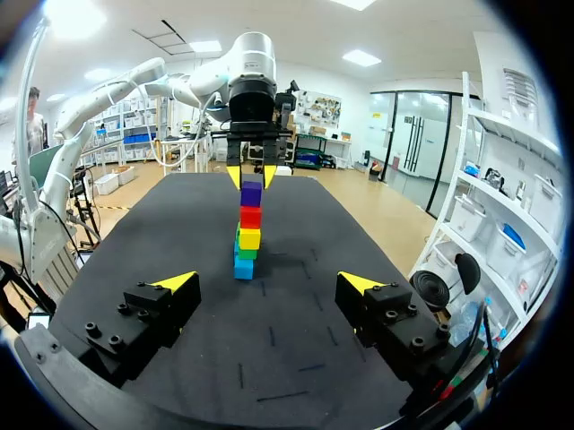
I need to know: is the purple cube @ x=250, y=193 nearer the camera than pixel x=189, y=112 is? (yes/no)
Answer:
Yes
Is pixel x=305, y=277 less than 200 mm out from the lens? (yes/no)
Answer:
No
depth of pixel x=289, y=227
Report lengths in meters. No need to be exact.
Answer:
0.48 m.
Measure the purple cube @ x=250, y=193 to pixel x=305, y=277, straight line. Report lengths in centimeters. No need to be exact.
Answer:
About 18 cm, straight-line.
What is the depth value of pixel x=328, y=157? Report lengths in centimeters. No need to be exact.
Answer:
It's 438 cm away.
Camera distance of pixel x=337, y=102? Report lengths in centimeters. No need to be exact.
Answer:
It's roughly 408 cm from the lens.
